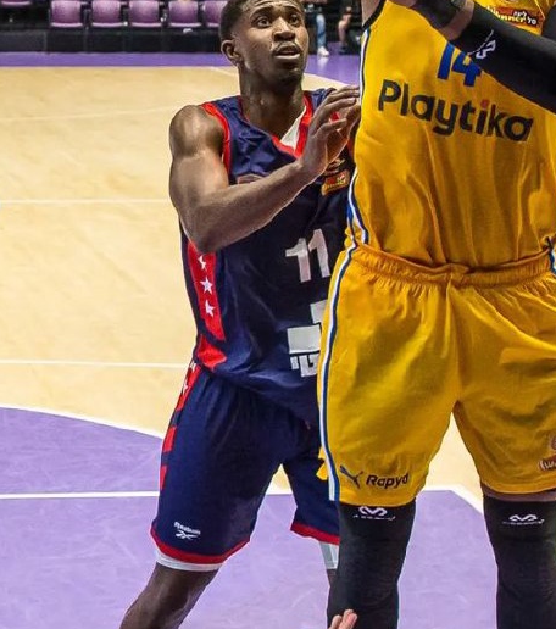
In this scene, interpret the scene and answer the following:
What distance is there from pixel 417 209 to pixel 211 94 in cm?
1583

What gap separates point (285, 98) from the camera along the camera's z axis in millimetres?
4085

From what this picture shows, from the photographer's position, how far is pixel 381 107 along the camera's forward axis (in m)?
3.45

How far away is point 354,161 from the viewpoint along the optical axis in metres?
3.71

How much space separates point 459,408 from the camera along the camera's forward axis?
3632 mm

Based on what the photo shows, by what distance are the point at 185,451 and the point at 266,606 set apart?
4.91ft

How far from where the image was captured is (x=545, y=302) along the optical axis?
3559 millimetres

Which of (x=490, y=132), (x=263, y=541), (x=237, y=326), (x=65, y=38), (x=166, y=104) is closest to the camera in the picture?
(x=490, y=132)

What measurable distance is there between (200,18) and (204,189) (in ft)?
69.8

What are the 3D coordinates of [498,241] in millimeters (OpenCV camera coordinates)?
(411, -135, 3496)

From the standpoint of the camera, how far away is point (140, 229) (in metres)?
11.7

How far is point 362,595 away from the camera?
3619mm

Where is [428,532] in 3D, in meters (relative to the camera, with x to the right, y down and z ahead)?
(0.49, 0.71, 6.13)

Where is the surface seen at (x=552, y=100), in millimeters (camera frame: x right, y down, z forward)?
(466, -363, 3165)

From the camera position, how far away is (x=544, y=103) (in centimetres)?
317

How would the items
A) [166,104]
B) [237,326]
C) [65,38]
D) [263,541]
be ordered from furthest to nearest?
[65,38] → [166,104] → [263,541] → [237,326]

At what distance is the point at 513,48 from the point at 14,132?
13466 mm

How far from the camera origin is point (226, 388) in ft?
13.3

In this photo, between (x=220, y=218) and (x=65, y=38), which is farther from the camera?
(x=65, y=38)

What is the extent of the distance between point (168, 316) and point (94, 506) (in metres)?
3.01

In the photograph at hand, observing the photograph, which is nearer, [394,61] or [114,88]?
[394,61]

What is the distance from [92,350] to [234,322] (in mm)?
4569
